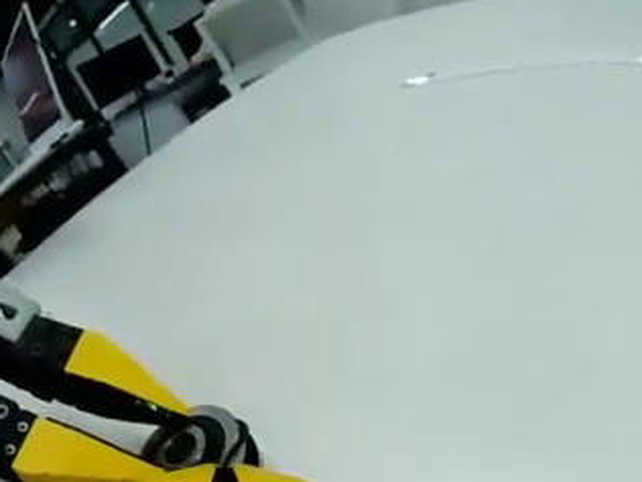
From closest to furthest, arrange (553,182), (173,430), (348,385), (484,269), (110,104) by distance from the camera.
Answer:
(173,430) < (348,385) < (484,269) < (553,182) < (110,104)

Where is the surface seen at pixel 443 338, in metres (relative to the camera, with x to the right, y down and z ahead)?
(0.048, 0.036, 0.156)

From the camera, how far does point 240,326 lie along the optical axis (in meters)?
0.207

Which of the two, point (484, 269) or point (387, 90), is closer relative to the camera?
point (484, 269)

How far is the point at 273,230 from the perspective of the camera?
0.279 meters

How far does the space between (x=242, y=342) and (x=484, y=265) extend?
116 millimetres

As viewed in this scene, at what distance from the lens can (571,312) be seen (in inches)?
5.54

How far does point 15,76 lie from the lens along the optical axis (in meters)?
0.667

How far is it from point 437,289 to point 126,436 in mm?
152

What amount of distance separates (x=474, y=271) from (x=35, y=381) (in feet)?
0.598

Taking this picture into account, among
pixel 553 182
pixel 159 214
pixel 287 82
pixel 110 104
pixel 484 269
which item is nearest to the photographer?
pixel 484 269

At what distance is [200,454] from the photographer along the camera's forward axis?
0.398 ft

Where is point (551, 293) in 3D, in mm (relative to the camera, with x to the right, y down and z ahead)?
(92, 19, 152)

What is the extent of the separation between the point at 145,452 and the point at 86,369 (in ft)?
0.121

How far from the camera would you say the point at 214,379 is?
180 mm

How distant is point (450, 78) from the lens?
0.409 m

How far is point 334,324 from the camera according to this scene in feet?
0.607

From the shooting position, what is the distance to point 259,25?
1.743 m

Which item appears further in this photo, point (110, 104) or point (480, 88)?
point (110, 104)

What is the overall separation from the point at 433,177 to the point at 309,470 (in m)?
0.186

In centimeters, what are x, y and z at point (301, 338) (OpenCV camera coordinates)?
(-0.8, 4.3, 18.5)

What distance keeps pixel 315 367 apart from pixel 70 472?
0.331 ft
